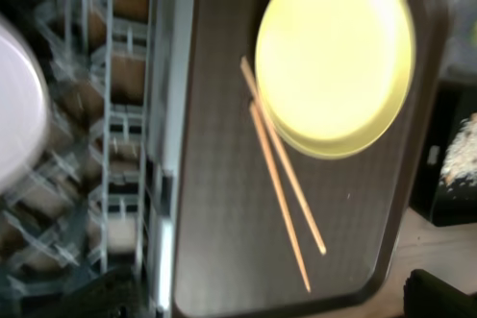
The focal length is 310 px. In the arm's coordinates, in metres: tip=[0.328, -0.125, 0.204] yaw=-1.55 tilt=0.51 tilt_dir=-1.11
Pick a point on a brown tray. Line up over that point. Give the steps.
Brown tray: at (238, 284)
Where the gripper would land: (165, 159)
Error right in the image ≈ 0.068 m
Error up in the image ≈ -0.149 m
Image right, in the arm's axes = (cos(yaw), sin(yaw)) = (cos(-1.55), sin(-1.55)) = (0.021, -1.000)
Image up, in the arm's axes = (-sin(yaw), cos(yaw)) = (1.000, 0.021)
Move = error right × image right + error up × image up = 0.068 × (0.021, -1.000) + (-0.149) × (1.000, 0.021) = (-0.148, -0.071) m
New position = tip + move = (0.328, -0.125) + (-0.148, -0.071) = (0.180, -0.196) m
Distance to move = √((-0.148)² + (-0.071)²) = 0.164 m
Lined up before moving (within 0.02 m)? 0.164 ≥ 0.02, so no
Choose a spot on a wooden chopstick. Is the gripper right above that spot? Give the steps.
Wooden chopstick: at (244, 65)
Where the gripper would land: (165, 159)
Error right in the image ≈ 0.075 m
Error up in the image ≈ 0.080 m
Image right, in the arm's axes = (cos(yaw), sin(yaw)) = (cos(-1.55), sin(-1.55)) = (0.021, -1.000)
Image up, in the arm's axes = (-sin(yaw), cos(yaw)) = (1.000, 0.021)
Move = error right × image right + error up × image up = 0.075 × (0.021, -1.000) + 0.080 × (1.000, 0.021) = (0.082, -0.073) m
New position = tip + move = (0.328, -0.125) + (0.082, -0.073) = (0.410, -0.198) m
Distance to move = √(0.082² + (-0.073)²) = 0.110 m
Lined up (within 0.02 m)? 0.110 ≥ 0.02, so no
